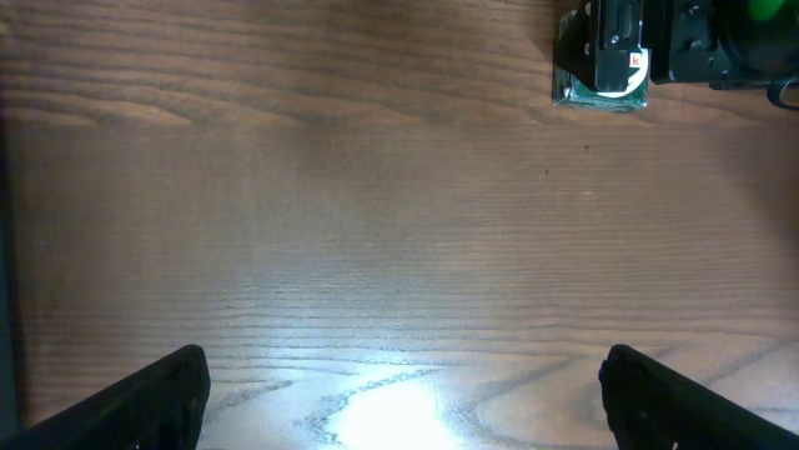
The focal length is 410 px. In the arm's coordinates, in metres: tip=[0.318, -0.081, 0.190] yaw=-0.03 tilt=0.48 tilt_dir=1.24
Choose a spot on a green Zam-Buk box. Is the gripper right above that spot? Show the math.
Green Zam-Buk box: at (572, 94)
Spot straight below the gripper: (358, 272)
Gap right in the image ≈ 0.149 m
Gap up in the image ≈ 0.130 m
Image right, in the arm's axes = (cos(yaw), sin(yaw)) = (cos(-0.03), sin(-0.03)) = (1.000, -0.030)
Image up, in the arm's axes = (-sin(yaw), cos(yaw)) = (0.030, 1.000)
Move = gap right × image right + gap up × image up = 0.149 × (1.000, -0.030) + 0.130 × (0.030, 1.000) = (0.153, 0.126) m
New position = tip + move = (0.318, -0.081) + (0.153, 0.126) = (0.471, 0.045) m
Distance to move = √(0.153² + 0.126²) = 0.198 m
Lined up (within 0.02 m)? 0.198 ≥ 0.02, so no
